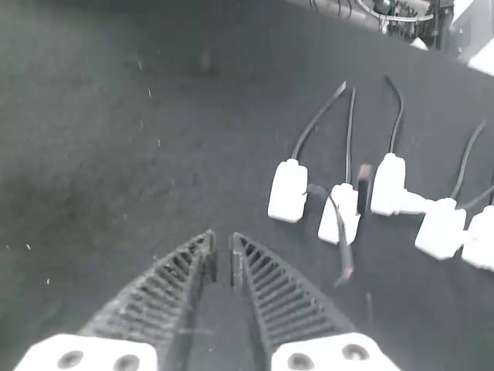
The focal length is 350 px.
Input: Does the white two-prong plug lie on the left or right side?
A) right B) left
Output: A
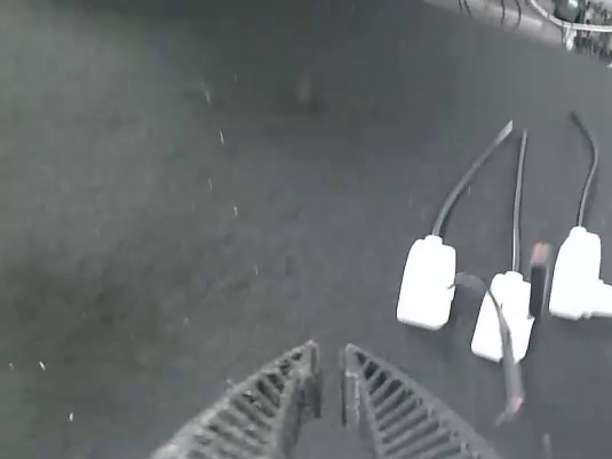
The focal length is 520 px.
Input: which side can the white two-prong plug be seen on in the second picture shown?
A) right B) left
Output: A
